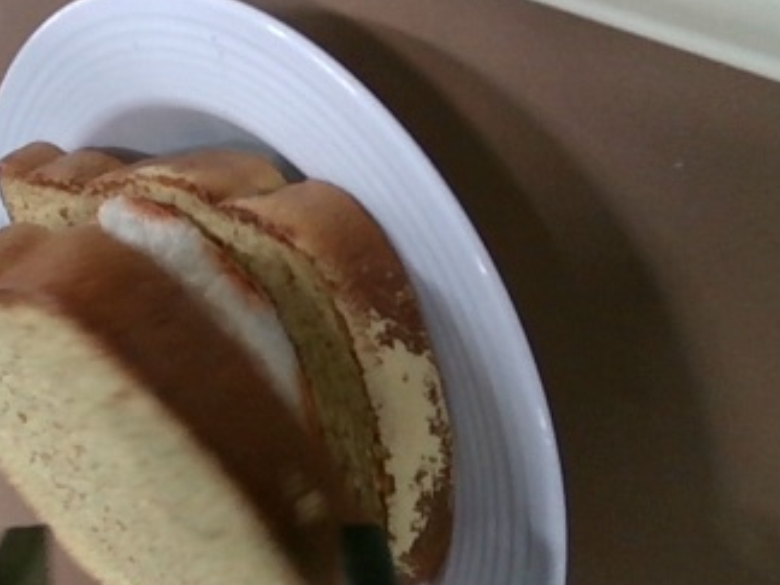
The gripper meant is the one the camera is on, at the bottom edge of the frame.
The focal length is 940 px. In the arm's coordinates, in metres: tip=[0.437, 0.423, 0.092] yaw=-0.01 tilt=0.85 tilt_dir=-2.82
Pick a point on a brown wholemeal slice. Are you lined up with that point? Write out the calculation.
Brown wholemeal slice: at (133, 422)
Going straight down, the gripper lands at: (291, 503)
Offset right in the picture ≈ -0.025 m
Offset up in the picture ≈ 0.016 m
Picture right, in the arm's axes = (cos(yaw), sin(yaw)) = (cos(-0.01), sin(-0.01)) = (1.000, -0.010)
Picture up, in the arm's axes = (-sin(yaw), cos(yaw)) = (0.010, 1.000)
Move = offset right × picture right + offset up × picture up = -0.025 × (1.000, -0.010) + 0.016 × (0.010, 1.000) = (-0.025, 0.016) m
Target = tip + move = (0.437, 0.423) + (-0.025, 0.016) = (0.412, 0.439) m
Length of the move = √((-0.025)² + 0.016²) = 0.030 m
Lined up (within 0.02 m)? 0.030 ≥ 0.02, so no
